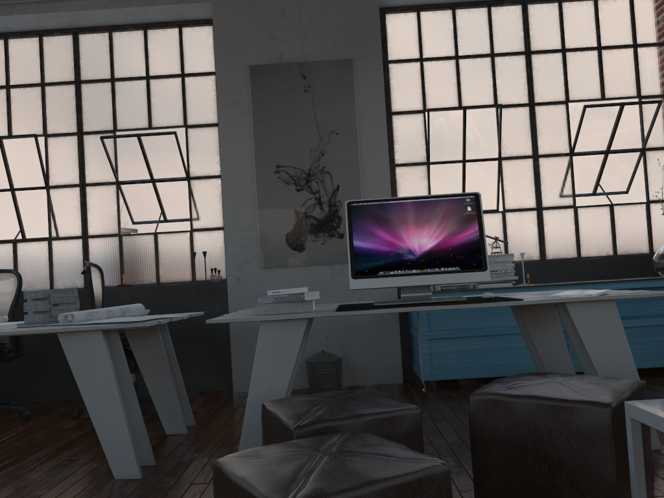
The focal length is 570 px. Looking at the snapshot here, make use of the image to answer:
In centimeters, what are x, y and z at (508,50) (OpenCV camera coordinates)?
(152, -185, 495)

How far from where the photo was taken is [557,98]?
4.94 metres

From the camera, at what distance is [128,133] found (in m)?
26.0

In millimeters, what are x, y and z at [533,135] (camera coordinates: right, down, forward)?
(1719, -1108, 4907)

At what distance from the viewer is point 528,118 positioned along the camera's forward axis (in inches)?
194

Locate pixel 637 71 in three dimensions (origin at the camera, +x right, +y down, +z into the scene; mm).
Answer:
(2616, -1655, 4919)

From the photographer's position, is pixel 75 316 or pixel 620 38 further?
pixel 620 38

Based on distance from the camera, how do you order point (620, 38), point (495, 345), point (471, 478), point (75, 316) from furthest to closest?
point (620, 38) > point (495, 345) > point (75, 316) > point (471, 478)

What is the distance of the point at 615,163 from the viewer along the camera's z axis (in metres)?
5.00

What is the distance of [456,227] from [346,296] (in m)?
1.75

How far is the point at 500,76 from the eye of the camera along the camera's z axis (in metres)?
4.95

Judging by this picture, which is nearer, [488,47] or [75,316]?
[75,316]

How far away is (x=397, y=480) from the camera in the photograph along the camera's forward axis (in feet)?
4.09

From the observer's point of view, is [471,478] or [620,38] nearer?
[471,478]

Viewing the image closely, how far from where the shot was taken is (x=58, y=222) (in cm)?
496

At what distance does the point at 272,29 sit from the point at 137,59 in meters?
1.26

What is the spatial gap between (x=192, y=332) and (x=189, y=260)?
0.62 meters

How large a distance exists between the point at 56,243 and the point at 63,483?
2.90 metres

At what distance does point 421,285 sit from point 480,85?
8.94 feet

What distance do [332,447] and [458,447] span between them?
1489 mm

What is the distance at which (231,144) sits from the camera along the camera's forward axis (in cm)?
464

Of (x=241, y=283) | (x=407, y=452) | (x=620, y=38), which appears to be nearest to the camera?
(x=407, y=452)

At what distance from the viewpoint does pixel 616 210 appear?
16.1 feet
